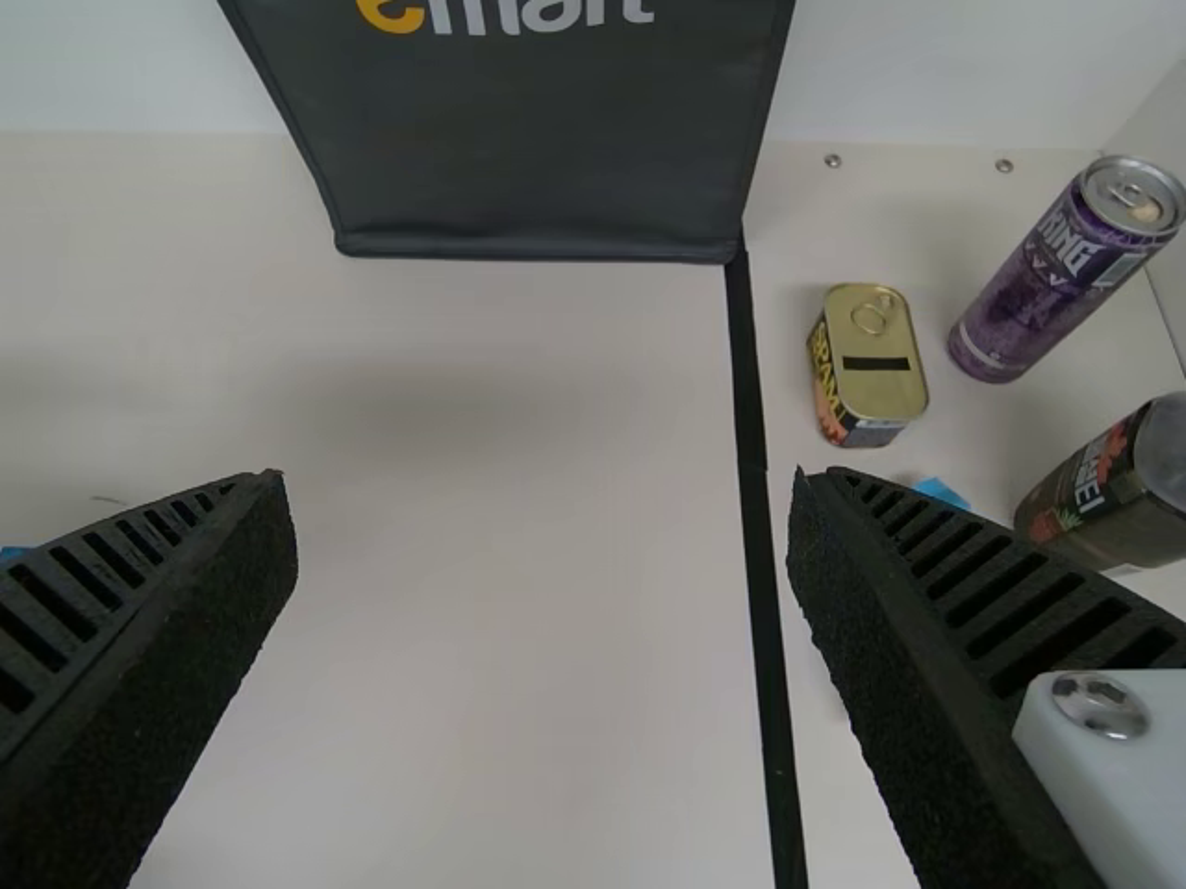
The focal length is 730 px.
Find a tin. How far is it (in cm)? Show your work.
Position in the image: (871, 380)
Edges: (857, 284), (877, 447)
Apparent size = sqrt((877 - 857)^2 + (447 - 284)^2) = 164 px
Physical size: about 11.0 cm
Depth = focal length * physical size / apparent size = 730 * 11.0 / 164 = 49.0 cm
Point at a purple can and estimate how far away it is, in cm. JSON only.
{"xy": [1122, 208], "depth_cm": 37.8}
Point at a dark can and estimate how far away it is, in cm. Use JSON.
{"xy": [1109, 510], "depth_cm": 37.0}
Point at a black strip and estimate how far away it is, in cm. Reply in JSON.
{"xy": [738, 297], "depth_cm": 53.3}
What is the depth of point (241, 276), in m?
0.533
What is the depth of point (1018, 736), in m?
0.064
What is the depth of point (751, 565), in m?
0.448
